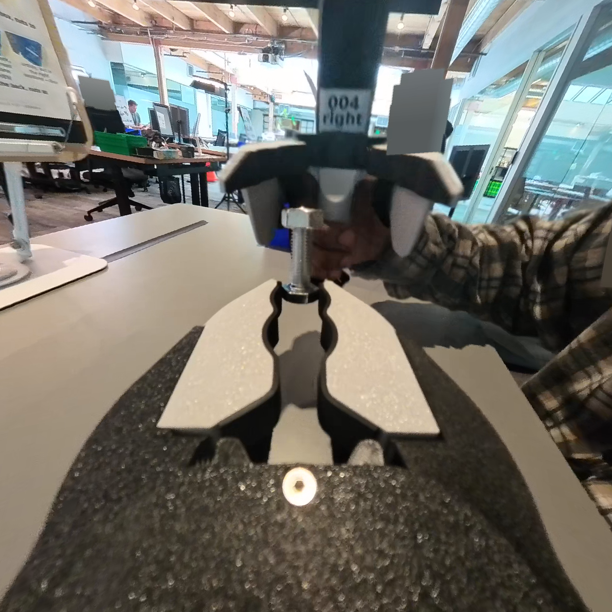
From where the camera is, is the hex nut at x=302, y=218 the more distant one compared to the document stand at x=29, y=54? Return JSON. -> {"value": false}
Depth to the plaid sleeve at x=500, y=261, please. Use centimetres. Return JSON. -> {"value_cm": 30.3}
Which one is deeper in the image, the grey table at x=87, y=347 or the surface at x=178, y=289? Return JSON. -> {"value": "surface at x=178, y=289"}
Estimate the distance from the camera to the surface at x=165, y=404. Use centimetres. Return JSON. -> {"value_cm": 6.7}
